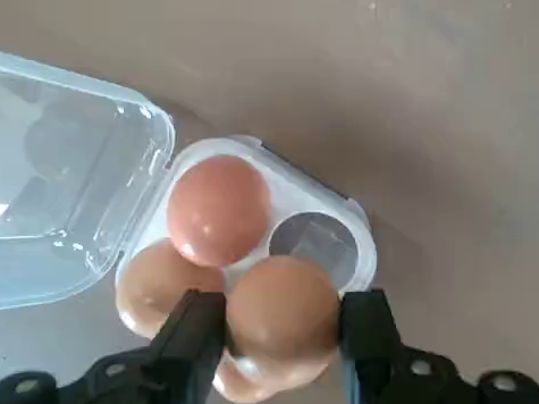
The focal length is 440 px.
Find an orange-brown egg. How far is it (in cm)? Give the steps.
Location: (283, 305)
Opposite edges: (283, 257), (283, 388)
Size in the image = 388 - 257 = 131 px
Real size: about 3.7 cm
Distance from the camera = focal length * real size / size in the image = 440 * 3.7 / 131 = 12.4 cm
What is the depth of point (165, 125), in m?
0.181
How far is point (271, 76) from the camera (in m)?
0.215
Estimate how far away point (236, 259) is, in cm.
17.8
